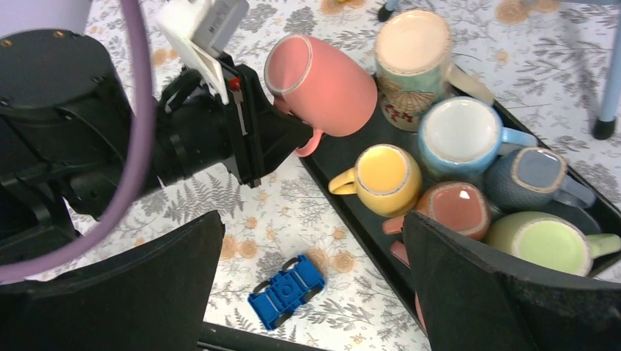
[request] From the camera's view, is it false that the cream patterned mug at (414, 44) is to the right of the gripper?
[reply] No
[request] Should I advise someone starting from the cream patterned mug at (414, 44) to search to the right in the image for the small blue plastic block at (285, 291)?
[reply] No
